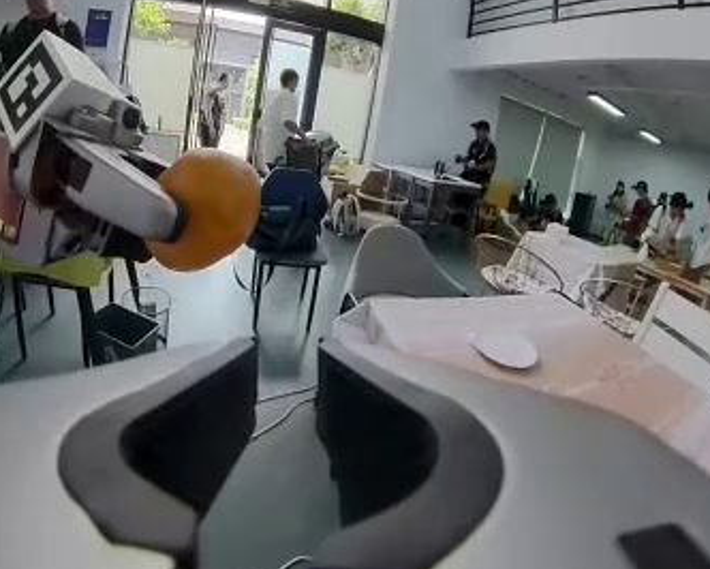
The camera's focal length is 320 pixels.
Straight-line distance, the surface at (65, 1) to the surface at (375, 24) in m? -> about 4.21 m
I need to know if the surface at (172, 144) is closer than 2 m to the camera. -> no
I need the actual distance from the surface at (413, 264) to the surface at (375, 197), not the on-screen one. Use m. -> about 2.84 m
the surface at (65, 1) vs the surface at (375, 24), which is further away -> the surface at (375, 24)
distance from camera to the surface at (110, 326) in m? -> about 1.16 m
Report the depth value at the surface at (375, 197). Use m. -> about 4.00 m
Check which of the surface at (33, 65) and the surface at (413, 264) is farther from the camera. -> the surface at (413, 264)
